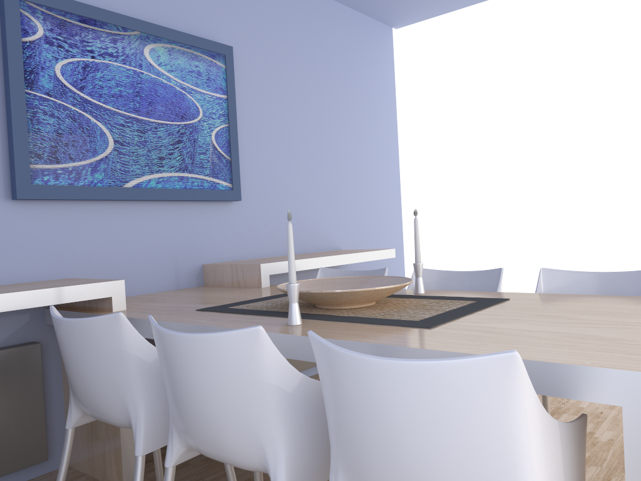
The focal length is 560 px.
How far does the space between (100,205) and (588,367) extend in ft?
7.48

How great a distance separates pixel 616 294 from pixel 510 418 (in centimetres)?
151

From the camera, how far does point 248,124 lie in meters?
3.42

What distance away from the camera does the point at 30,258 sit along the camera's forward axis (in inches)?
94.6

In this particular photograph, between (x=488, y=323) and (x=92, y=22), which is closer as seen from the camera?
(x=488, y=323)

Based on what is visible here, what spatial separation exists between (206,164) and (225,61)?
626 mm

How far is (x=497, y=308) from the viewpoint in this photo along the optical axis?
1.77 meters

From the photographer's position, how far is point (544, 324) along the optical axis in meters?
1.46

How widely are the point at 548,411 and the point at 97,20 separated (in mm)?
2655

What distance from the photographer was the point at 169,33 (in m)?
2.91

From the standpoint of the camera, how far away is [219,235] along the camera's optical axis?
3.22 metres

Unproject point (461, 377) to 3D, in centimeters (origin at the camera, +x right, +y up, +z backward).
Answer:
(23, -22, -90)

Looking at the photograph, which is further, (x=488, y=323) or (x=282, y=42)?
(x=282, y=42)

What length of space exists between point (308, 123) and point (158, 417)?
2.60 metres

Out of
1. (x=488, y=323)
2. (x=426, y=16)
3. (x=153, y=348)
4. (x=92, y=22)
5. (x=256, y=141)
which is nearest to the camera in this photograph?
(x=488, y=323)

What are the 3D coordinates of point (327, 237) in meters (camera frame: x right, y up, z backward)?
(0.05, 0.02, -3.99)

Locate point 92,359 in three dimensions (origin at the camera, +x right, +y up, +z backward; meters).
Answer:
(-0.68, -0.36, -1.66)

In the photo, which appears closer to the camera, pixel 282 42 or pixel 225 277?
pixel 225 277

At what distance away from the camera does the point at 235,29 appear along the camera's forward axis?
337 centimetres

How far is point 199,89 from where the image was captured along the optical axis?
3.05 metres

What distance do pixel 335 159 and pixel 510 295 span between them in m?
2.27

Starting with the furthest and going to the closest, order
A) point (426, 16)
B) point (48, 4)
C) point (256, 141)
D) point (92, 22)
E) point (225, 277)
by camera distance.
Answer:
point (426, 16), point (256, 141), point (225, 277), point (92, 22), point (48, 4)

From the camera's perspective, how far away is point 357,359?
100cm
